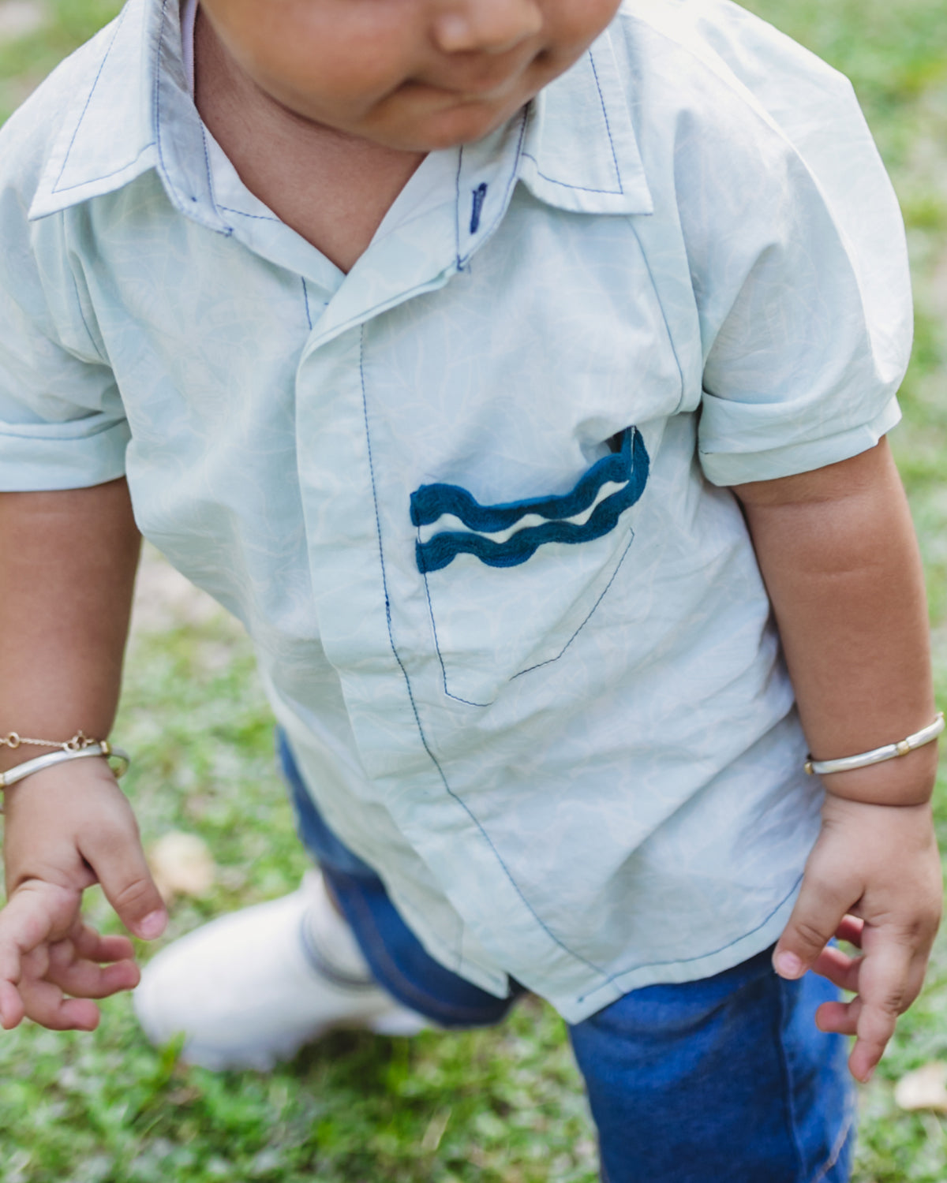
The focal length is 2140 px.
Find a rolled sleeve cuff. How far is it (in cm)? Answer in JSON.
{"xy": [797, 452], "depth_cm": 79.4}
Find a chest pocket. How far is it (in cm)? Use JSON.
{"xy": [522, 569], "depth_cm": 79.5}
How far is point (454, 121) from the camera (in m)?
0.690
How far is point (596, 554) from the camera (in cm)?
79.7
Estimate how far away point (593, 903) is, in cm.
87.5
